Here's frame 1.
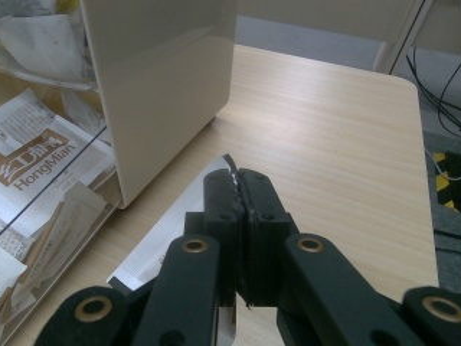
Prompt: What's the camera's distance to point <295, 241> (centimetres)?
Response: It's roughly 7.3cm from the lens.

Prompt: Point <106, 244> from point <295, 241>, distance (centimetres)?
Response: Approximately 16.4cm.

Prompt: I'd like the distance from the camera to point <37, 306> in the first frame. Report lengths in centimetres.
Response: Somewhere near 16.8cm.

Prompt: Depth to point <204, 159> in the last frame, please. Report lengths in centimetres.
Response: It's about 27.0cm away.

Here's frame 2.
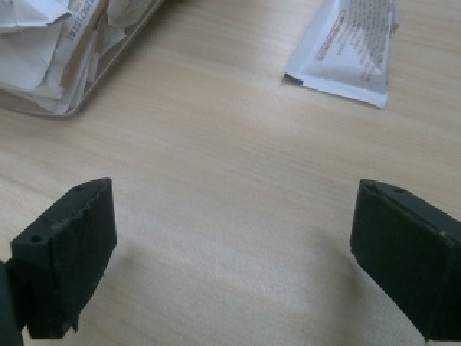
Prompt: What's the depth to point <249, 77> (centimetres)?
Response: Its depth is about 15.8cm.

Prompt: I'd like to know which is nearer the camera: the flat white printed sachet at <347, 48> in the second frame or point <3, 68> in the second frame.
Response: Point <3, 68> in the second frame, it seems.

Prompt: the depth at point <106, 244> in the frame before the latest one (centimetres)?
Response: Roughly 20.1cm.

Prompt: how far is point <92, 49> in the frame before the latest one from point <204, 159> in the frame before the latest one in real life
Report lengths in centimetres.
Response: My estimate is 15.2cm.

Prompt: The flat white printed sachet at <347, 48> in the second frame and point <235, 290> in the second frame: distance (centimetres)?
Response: About 12.5cm.

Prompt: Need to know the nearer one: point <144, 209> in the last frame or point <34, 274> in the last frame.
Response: Closer: point <34, 274> in the last frame

